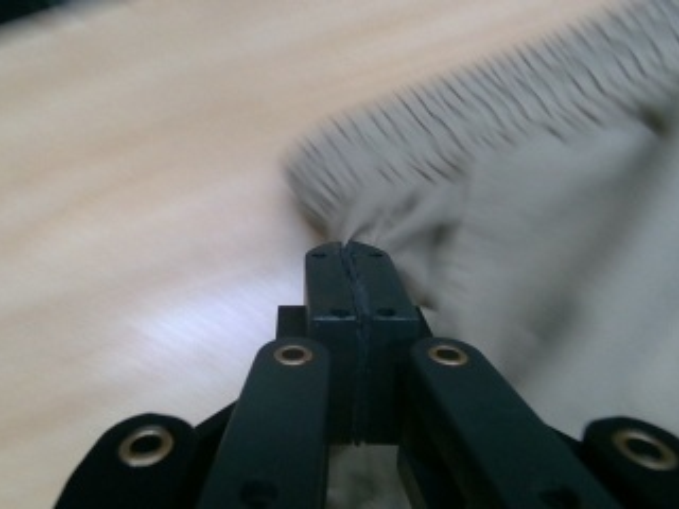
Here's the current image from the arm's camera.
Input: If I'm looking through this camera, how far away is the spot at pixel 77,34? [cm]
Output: 20.8 cm
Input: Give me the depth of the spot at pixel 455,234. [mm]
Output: 157 mm
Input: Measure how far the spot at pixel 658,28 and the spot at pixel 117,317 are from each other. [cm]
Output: 22.7 cm
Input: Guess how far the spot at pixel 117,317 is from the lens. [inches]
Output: 6.0 in
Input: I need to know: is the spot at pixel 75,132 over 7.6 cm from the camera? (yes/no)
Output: yes
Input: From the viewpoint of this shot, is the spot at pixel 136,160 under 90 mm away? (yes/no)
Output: no
